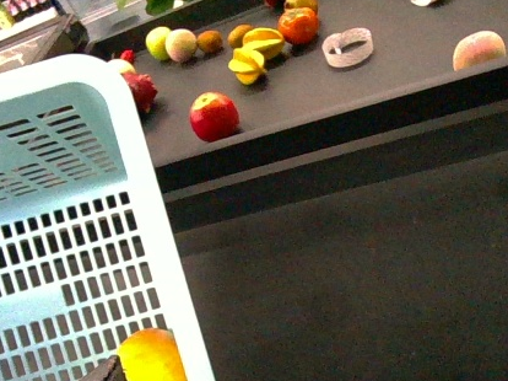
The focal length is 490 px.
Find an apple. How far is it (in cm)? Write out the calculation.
Pixel: (212, 116)
Opposite edges: (190, 124), (236, 107)
Size in pixels = √((236 − 190)² + (124 − 107)²) = 49 px
Physical size ≈ 9.6 cm
Distance from the camera = focal length × physical size ÷ size in pixels = 490 × 9.6 ÷ 49 = 96.0 cm
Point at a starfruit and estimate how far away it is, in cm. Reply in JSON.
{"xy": [247, 65], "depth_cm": 104.6}
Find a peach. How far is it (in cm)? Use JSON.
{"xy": [477, 49], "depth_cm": 76.4}
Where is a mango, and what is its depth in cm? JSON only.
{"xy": [152, 366], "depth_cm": 40.4}
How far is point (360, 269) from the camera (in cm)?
64.6
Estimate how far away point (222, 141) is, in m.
0.84
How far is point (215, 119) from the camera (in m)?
0.94
